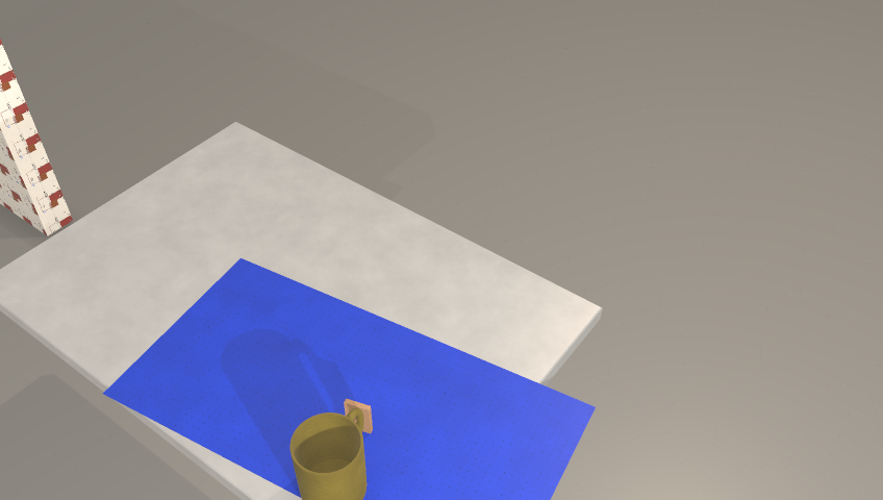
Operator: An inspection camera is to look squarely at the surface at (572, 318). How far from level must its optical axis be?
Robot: 90°.
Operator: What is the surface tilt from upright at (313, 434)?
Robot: 0°.
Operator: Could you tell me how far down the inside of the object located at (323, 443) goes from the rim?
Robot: 4 inches.
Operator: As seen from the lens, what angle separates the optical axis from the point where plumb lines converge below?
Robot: 46°.
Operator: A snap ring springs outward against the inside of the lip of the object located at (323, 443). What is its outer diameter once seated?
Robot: 3 inches.
